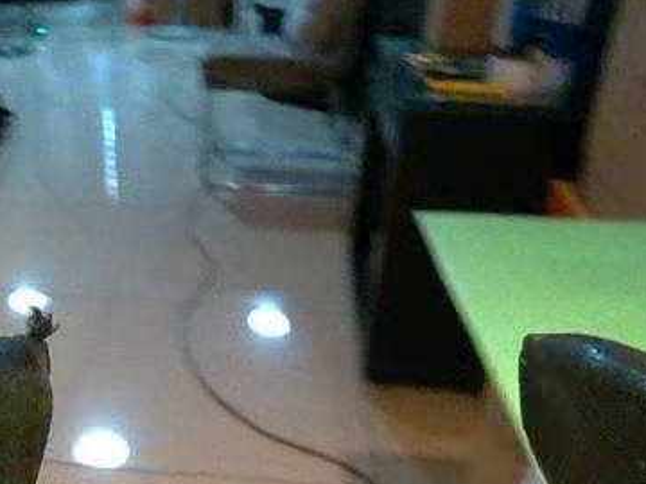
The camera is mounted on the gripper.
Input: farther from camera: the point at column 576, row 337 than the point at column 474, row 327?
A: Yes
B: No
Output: B
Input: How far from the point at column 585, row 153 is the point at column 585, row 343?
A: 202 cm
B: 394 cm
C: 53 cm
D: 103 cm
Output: D
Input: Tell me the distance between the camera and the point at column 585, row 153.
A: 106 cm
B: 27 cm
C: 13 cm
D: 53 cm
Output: A
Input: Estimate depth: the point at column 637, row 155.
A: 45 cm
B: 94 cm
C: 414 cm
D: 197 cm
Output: B
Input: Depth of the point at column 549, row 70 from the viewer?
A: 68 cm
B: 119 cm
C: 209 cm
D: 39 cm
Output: B
